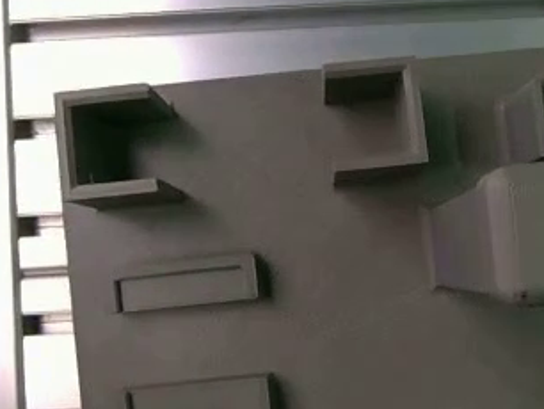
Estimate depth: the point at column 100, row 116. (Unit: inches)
It's roughly 10.6 inches from the lens.

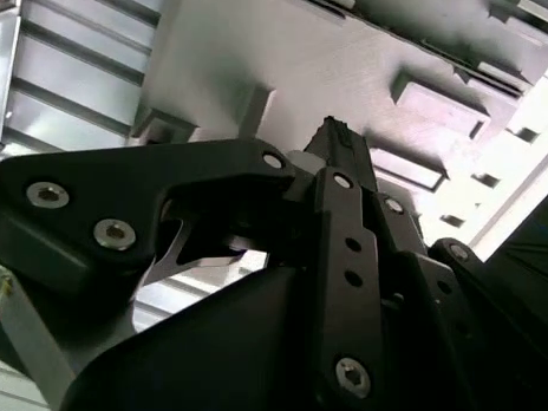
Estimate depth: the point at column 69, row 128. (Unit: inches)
It's roughly 12.6 inches from the lens.

